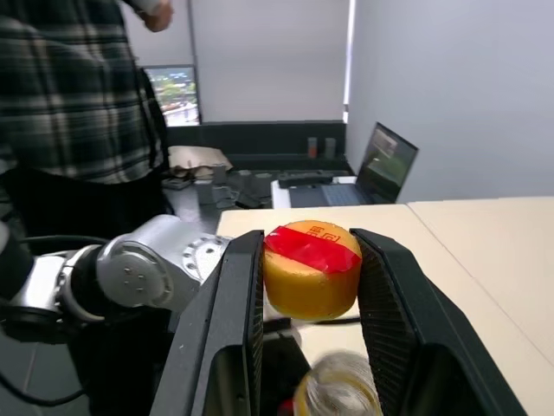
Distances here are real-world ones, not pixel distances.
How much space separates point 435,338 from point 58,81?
26.33 inches

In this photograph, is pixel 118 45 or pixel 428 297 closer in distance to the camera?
pixel 428 297

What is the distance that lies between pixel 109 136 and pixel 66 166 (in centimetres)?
9.7

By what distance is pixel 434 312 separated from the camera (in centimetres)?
6.5

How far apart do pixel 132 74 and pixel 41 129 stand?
20.3cm

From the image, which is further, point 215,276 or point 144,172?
point 144,172

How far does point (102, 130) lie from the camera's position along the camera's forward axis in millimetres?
639

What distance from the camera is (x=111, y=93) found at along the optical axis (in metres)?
0.633

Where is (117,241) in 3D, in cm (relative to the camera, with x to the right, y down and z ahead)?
(-10.6, 2.3, 23.4)

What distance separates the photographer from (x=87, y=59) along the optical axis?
1.897 ft

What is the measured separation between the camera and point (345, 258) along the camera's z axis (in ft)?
0.289

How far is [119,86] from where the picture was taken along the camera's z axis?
645 millimetres

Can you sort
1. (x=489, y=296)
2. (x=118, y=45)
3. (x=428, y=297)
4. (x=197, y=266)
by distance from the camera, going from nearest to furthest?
(x=428, y=297), (x=197, y=266), (x=489, y=296), (x=118, y=45)

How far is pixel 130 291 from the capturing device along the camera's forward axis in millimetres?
239

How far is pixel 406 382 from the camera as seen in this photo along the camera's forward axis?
0.064 meters

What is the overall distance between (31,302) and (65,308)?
0.078 feet

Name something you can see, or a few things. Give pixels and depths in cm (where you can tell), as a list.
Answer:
- plaid shirt [69, 103]: 57.9 cm
- yellow-and-red cap [312, 269]: 8.5 cm
- laptop [381, 165]

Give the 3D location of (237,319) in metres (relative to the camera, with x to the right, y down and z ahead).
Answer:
(-0.006, 0.021, 0.063)
